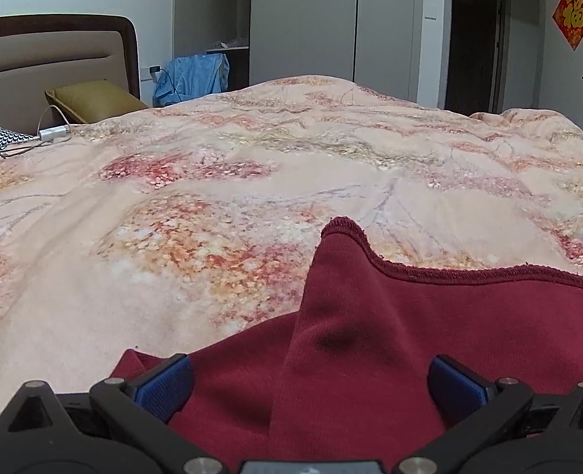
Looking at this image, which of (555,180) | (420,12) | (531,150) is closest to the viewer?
(555,180)

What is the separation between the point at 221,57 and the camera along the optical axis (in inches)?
94.52

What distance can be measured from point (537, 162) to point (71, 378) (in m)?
0.698

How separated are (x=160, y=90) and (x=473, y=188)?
8.314ft

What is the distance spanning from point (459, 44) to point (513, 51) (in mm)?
616

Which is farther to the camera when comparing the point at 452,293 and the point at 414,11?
the point at 414,11

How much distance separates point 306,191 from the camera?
0.332 meters

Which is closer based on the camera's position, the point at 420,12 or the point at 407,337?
the point at 407,337

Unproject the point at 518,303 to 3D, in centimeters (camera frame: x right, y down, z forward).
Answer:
(10.6, 2.9, 14.5)

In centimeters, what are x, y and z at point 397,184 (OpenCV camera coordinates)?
(11.1, -5.7, 37.2)

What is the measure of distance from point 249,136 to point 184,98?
207.7 cm

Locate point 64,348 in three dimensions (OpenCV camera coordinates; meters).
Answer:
(-0.101, 0.046, 0.133)

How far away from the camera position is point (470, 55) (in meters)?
3.432

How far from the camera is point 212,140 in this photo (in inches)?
21.22

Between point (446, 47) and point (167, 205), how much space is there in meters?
2.839

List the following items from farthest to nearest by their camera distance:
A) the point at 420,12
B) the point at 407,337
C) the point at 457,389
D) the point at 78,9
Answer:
the point at 420,12, the point at 78,9, the point at 407,337, the point at 457,389

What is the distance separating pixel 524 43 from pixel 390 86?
6.283 ft

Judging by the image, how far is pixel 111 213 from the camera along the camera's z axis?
0.274 meters

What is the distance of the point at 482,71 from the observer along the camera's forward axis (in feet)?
11.375

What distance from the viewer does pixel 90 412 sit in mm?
79

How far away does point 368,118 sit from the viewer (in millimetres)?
879

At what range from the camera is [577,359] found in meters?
0.114

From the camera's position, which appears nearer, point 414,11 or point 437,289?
point 437,289
